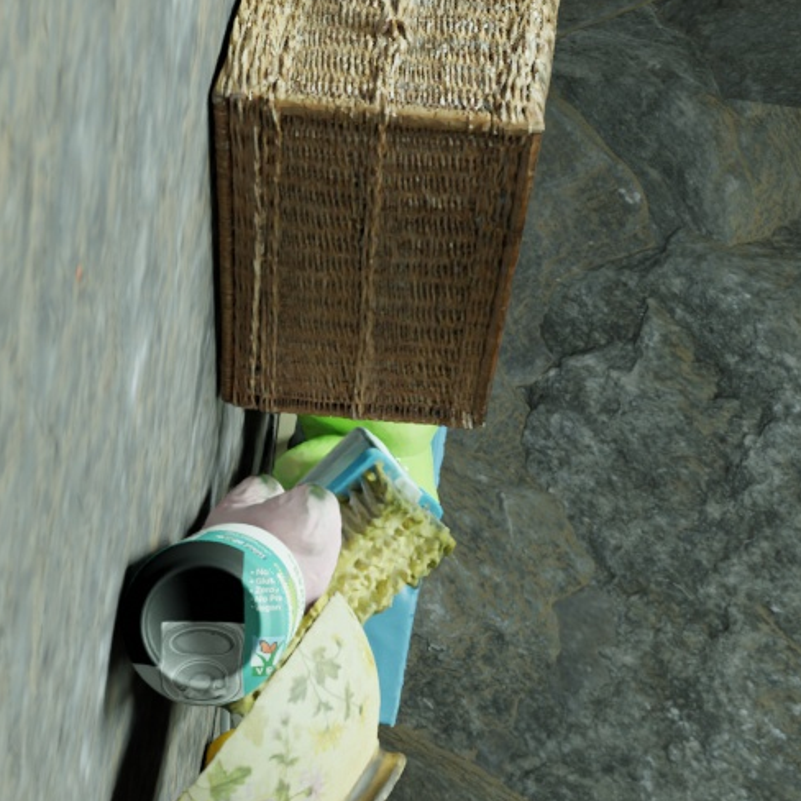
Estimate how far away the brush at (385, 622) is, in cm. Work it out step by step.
Edges: (412, 424), (385, 725)
Actual size parallel to the image plane ≈ 13.9 cm
Size in the image = √((412 − 385)² + (725 − 424)²) = 302 px
Focal length ≈ 1510 px
Distance = focal length × actual size / size in the image = 1510 × 13.9 / 302 = 69.5 cm
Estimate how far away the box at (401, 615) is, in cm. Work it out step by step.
Edges: (434, 428), (384, 725)
Actual size parallel to the image plane ≈ 22.4 cm
Size in the image = √((434 − 384)² + (725 − 428)²) = 301 px
Distance = focal length × actual size / size in the image = 1510 × 22.4 / 301 = 112.4 cm
